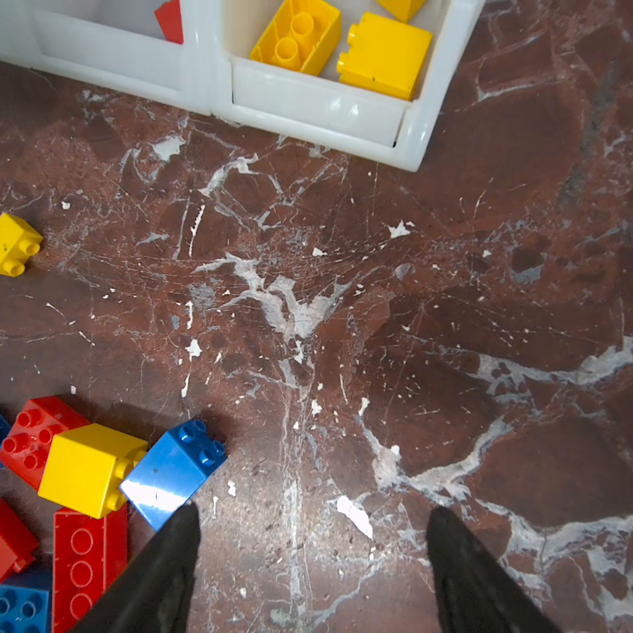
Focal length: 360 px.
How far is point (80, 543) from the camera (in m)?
0.20
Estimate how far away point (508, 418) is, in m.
0.20
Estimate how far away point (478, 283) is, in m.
0.21
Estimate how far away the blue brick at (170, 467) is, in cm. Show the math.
Actual span ≈ 3.1 cm
Endpoints: (151, 449), (195, 492)
Apparent span = √((195 - 151)² + (492 - 449)²) = 62 px
Depth = focal length × actual span / apparent span = 360 × 3.1 / 62 = 18.0 cm
